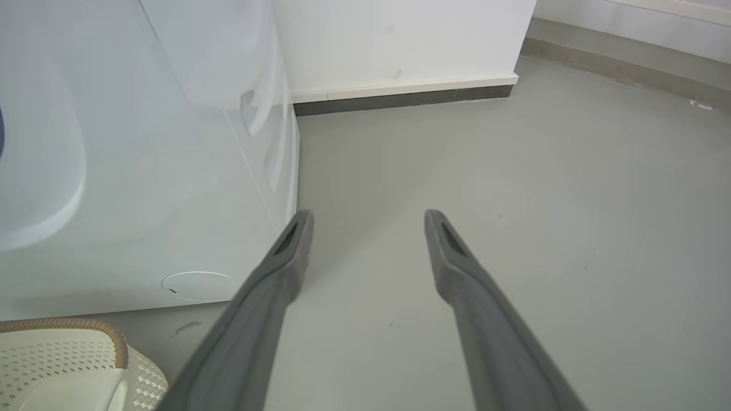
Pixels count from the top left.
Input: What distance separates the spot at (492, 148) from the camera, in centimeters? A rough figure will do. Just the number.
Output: 76
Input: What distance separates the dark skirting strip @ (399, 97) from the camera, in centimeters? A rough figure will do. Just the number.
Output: 89
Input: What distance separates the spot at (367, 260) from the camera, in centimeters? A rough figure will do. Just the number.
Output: 55
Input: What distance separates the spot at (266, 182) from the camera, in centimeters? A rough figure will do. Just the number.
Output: 41
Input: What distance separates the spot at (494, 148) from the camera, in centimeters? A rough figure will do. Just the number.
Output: 76
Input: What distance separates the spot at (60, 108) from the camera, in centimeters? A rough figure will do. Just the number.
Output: 21
